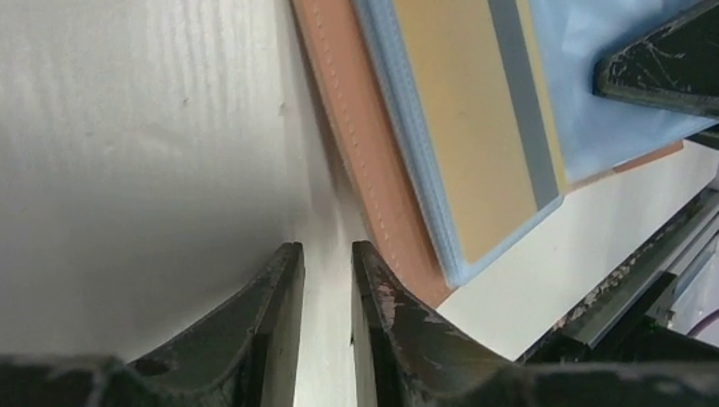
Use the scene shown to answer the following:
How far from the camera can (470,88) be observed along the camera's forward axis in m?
0.16

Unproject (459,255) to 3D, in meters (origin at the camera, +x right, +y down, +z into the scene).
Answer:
(0.028, 0.015, 0.167)

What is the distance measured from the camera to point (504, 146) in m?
0.17

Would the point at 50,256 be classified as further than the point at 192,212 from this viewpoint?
No

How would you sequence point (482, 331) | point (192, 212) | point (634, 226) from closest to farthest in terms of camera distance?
point (192, 212) < point (482, 331) < point (634, 226)

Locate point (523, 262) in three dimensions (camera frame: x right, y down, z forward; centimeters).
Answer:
(7.6, 2.7, 27.4)

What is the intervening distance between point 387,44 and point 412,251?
59mm

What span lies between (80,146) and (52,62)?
1.6cm

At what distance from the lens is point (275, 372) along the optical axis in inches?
3.80

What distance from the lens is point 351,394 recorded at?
195 mm

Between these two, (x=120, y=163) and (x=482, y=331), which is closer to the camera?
(x=120, y=163)

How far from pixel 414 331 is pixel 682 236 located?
0.52 meters

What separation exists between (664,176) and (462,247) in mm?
328

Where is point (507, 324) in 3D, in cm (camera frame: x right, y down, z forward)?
(7.0, 5.8, 28.1)

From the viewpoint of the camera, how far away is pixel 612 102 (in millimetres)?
200

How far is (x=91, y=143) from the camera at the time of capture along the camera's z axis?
10.6cm

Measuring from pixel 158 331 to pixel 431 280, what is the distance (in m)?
0.08

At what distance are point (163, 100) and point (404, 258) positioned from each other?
0.08m

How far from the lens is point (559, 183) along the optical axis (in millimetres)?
192

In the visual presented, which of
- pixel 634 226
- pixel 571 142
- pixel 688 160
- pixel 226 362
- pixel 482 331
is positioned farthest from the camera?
pixel 688 160

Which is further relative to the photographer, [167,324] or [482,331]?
[482,331]

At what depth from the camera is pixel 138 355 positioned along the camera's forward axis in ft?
0.41

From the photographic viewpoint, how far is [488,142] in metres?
0.17
